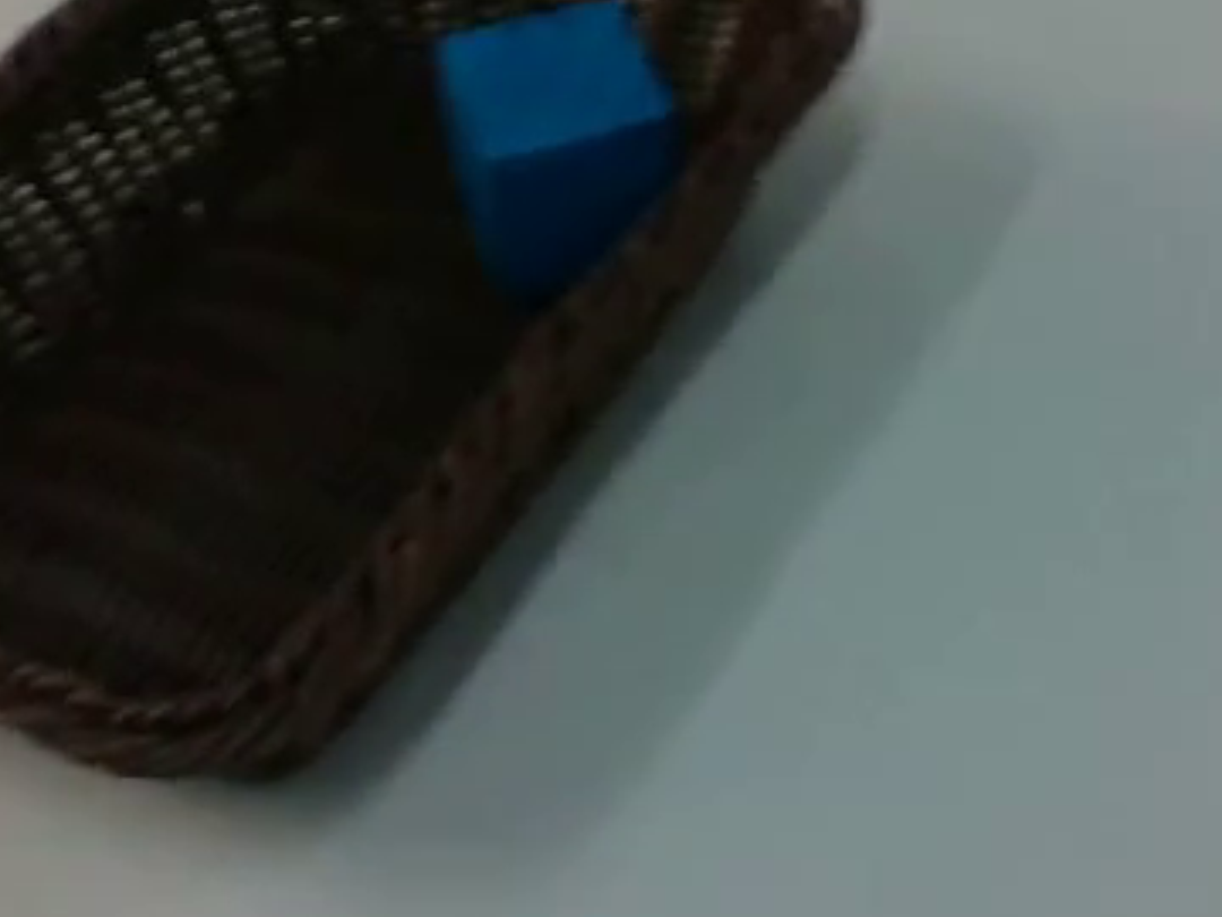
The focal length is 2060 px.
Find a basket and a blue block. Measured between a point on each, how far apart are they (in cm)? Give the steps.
Basket: at (127, 419), depth ≈ 53.6 cm
Blue block: at (565, 120), depth ≈ 51.5 cm
Gap across the image ≈ 13.6 cm
Depth gap = 53.6 - 51.5 = 2.1 cm
Total distance = √(gap across the image² + depth gap²) = √(13.6² + 2.1²) = 13.8 cm
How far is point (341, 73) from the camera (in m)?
0.62
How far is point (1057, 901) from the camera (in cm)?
43.8
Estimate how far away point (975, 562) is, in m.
0.50
